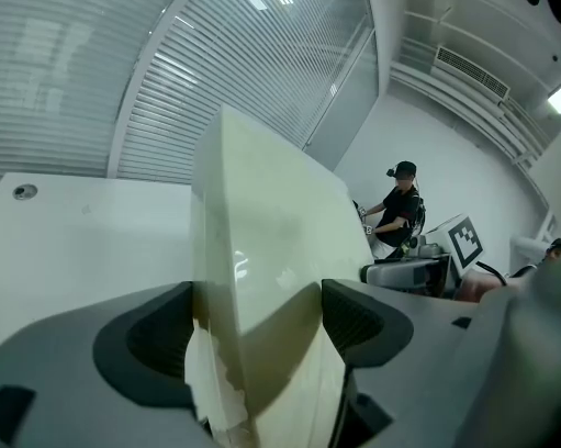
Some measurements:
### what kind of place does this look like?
it looks like an indoor workspace with white walls and horizontal blinds.

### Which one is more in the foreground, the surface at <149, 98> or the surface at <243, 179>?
surface at <243, 179>

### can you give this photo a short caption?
gripper holding a glossy pale object

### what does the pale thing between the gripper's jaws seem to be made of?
it seems to be glossy plastic or something with a shiny plastic-like coating.

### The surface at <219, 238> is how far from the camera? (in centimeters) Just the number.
7.2

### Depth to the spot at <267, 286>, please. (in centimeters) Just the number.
7.6

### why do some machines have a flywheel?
a flywheel stores rotational energy, which helps keep the machine's speed steady.

